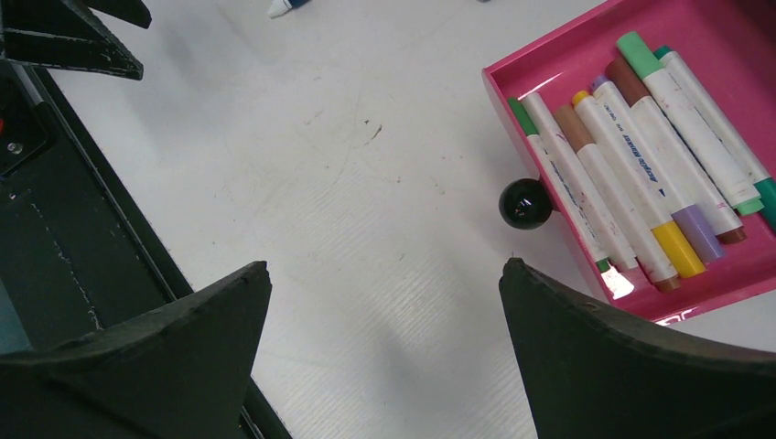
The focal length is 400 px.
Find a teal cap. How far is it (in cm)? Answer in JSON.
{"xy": [634, 49], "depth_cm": 23.4}
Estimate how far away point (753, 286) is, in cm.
18.0
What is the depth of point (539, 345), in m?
0.113
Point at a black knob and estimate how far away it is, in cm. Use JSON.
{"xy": [523, 203], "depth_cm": 22.6}
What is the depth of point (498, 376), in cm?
31.7
